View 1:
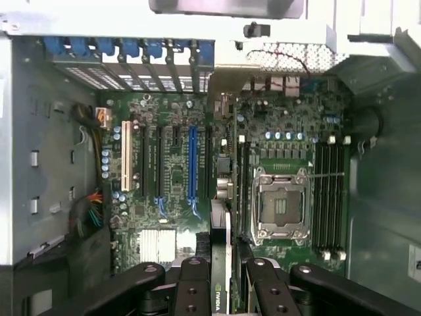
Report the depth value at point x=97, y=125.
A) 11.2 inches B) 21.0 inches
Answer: A)
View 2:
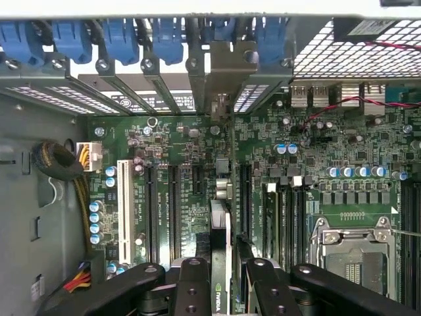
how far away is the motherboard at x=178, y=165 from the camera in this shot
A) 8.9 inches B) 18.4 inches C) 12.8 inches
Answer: A)
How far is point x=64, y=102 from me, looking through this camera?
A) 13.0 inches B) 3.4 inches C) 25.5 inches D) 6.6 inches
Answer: D)
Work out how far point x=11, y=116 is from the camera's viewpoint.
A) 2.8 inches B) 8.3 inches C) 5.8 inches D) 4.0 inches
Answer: C)
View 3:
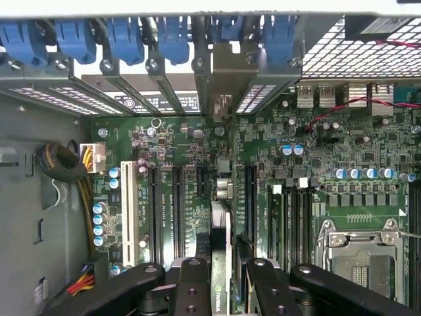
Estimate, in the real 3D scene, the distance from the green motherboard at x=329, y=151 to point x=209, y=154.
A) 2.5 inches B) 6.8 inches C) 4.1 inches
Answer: C)
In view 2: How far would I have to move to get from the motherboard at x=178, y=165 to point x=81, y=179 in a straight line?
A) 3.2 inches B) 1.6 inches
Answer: A)
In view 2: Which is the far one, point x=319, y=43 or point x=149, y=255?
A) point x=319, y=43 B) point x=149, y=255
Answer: B)
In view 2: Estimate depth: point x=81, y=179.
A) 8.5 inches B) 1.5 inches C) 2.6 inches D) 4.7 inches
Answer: A)
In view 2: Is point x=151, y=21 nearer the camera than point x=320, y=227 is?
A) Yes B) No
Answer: A)
